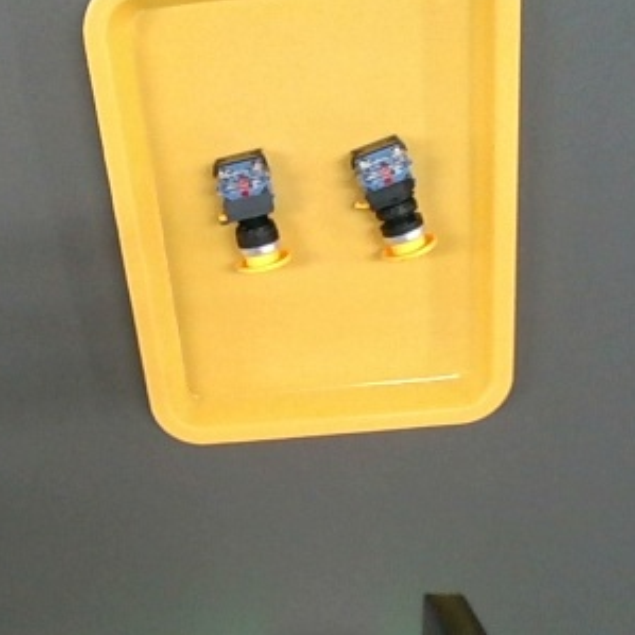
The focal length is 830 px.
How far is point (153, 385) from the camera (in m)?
0.613
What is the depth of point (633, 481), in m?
0.654
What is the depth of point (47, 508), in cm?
69.6
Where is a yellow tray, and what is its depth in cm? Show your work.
Pixel: (306, 54)
Endpoints: (115, 215), (516, 170)
Span in pixels = √((516 - 115)² + (215 - 170)²) = 404 px
Actual span ≈ 26.5 cm
Depth = focal length · actual span / span in pixels = 830 · 26.5 / 404 = 54.4 cm
